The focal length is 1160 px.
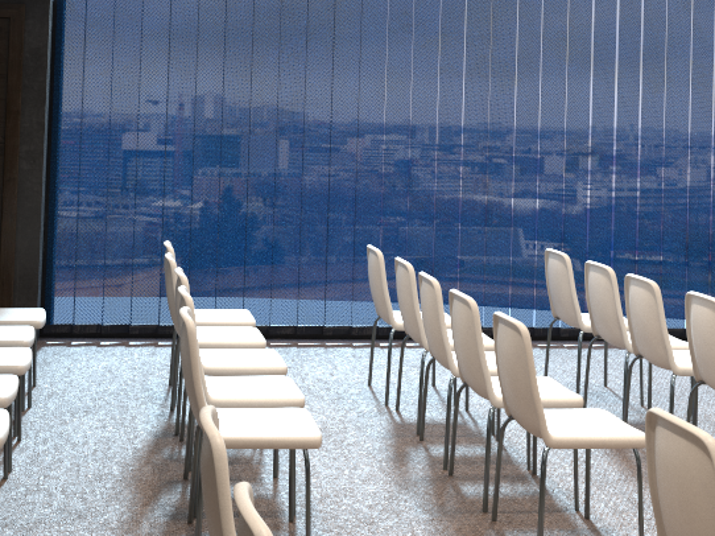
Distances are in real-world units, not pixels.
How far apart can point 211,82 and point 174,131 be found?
0.45 metres

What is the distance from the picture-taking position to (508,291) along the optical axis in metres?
9.10

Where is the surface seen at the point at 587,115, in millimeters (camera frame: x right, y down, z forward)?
(1796, -1190, 9052)

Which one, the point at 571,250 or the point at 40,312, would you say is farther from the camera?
the point at 571,250

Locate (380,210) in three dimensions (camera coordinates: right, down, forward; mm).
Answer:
(174, -439, 8823)

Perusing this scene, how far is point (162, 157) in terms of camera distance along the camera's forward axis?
844 centimetres

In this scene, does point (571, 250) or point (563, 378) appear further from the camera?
point (571, 250)

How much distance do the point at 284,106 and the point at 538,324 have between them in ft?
8.48

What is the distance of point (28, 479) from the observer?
5315mm

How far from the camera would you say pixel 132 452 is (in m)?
5.81

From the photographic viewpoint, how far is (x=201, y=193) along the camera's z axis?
8.50 metres

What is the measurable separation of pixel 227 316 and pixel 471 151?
272 cm

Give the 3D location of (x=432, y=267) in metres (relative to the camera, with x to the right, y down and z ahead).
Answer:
(0.56, -0.02, 8.95)

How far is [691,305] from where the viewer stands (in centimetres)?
569

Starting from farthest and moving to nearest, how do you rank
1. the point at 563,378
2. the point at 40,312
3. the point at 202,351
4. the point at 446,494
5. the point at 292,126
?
the point at 292,126 → the point at 563,378 → the point at 40,312 → the point at 202,351 → the point at 446,494

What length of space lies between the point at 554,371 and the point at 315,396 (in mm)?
1895

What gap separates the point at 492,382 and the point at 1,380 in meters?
2.22

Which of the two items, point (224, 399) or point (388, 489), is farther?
point (388, 489)

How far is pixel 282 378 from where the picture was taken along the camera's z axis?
5.38 m

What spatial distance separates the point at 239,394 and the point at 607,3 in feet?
17.2

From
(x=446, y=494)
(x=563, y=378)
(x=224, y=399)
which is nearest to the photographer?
(x=224, y=399)

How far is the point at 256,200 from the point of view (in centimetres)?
859

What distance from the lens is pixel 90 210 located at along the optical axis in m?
8.36
